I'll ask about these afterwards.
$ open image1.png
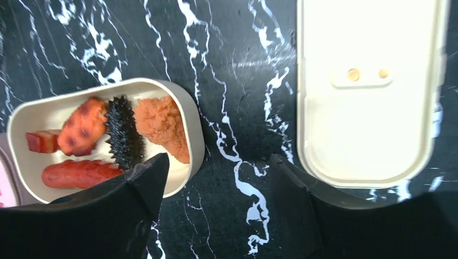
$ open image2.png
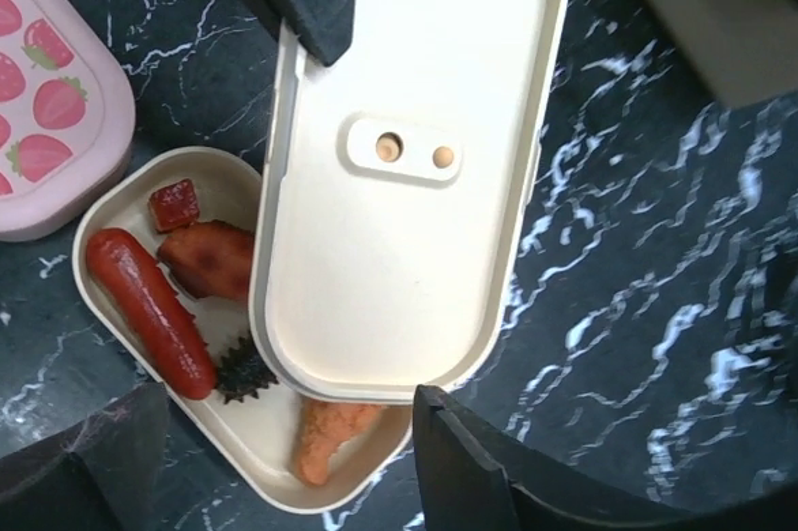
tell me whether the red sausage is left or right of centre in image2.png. left
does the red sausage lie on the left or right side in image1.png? left
